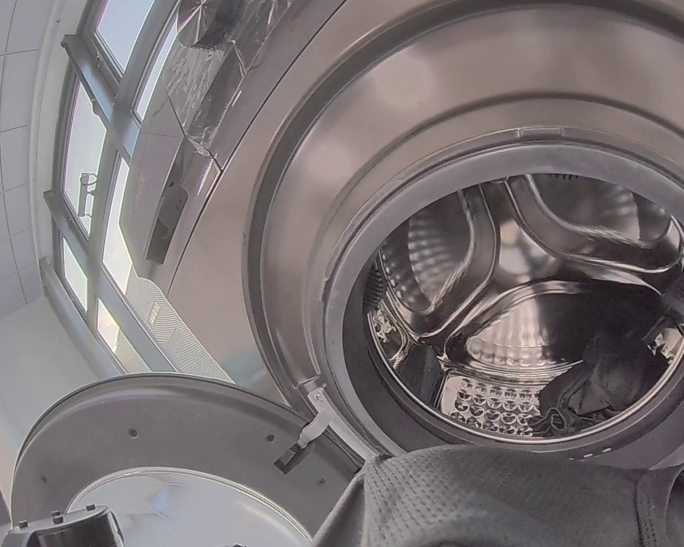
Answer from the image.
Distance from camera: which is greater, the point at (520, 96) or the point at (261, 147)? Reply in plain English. That would be the point at (261, 147).
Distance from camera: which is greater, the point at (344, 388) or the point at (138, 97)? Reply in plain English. That would be the point at (138, 97).
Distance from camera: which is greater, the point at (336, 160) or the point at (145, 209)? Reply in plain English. That would be the point at (145, 209).
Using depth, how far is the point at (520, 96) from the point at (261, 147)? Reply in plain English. 153 millimetres
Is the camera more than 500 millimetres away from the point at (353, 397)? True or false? false
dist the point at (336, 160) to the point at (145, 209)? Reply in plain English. Close to 212 millimetres.
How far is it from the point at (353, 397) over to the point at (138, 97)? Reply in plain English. Straight line: 1899 millimetres.
